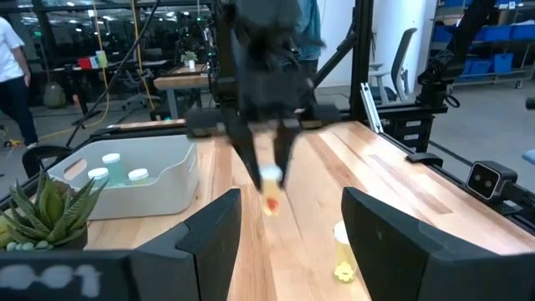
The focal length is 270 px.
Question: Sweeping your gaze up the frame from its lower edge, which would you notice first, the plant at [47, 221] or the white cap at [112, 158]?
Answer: The plant

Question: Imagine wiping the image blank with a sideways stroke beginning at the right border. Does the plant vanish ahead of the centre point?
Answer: No

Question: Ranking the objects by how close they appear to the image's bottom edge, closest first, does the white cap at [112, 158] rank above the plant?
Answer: No

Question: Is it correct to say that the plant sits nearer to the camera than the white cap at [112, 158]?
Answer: Yes

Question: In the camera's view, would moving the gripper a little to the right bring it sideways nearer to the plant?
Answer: No

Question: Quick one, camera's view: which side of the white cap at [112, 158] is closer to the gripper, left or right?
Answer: Right

